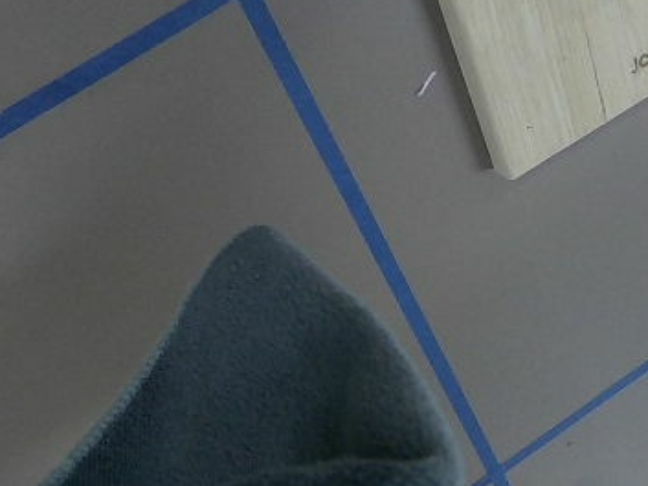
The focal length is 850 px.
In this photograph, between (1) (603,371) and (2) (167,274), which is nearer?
(2) (167,274)

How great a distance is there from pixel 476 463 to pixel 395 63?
0.299 meters

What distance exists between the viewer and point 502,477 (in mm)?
604

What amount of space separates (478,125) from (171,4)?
178mm

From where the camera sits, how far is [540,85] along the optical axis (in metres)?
0.432

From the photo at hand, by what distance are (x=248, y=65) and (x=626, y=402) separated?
396mm

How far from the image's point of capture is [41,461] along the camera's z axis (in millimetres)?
440

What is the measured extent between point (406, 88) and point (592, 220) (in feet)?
0.547

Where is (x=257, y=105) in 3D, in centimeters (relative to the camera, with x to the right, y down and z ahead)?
(-3.1, -6.4, 39.1)

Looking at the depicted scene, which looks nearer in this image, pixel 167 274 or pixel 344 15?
pixel 344 15

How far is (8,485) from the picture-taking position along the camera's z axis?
1.439ft

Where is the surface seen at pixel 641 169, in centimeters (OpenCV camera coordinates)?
(19.0, -4.4, 51.1)

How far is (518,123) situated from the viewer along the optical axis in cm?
43.9

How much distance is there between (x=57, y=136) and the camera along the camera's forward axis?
0.361 meters

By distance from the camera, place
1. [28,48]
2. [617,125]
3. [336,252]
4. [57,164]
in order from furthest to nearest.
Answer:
[617,125]
[336,252]
[57,164]
[28,48]

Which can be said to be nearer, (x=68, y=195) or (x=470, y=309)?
(x=68, y=195)

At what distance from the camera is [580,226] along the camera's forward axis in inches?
20.24

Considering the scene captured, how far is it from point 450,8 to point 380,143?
76 millimetres

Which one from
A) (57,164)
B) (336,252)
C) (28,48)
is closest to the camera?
(28,48)

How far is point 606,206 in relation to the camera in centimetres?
51.5

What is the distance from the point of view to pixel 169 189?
394 mm

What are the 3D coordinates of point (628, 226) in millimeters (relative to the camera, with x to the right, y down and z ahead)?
(189, -10, 531)

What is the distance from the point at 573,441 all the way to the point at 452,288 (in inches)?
7.59
